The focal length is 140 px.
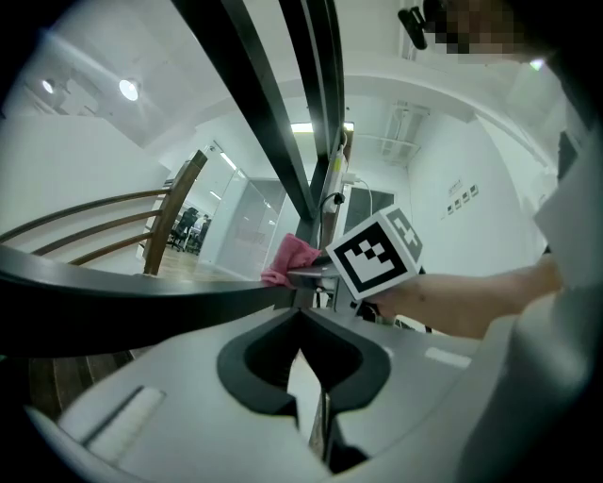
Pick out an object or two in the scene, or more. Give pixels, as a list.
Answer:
- rail [141,294]

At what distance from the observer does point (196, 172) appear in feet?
3.430

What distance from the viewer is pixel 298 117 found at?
228.5 centimetres

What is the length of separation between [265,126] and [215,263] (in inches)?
121.68

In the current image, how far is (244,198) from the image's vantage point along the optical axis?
9.852 feet

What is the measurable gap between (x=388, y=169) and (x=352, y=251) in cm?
322.9

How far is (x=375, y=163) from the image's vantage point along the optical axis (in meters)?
2.501

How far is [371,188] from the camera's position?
2.395 m

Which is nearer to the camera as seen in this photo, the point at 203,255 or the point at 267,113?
the point at 267,113

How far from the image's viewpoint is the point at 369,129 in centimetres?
213.4

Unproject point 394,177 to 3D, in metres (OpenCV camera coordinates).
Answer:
(1.879, -1.249, 2.338)

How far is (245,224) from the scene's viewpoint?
9.248ft

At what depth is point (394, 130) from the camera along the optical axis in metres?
1.908

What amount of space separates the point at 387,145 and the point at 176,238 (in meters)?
4.865

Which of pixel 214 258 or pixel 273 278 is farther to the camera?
pixel 214 258

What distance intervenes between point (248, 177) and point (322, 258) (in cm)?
343.0

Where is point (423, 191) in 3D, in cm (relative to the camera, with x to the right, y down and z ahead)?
(192.2, -77.8, 170.0)

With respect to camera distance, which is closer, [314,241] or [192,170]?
[314,241]
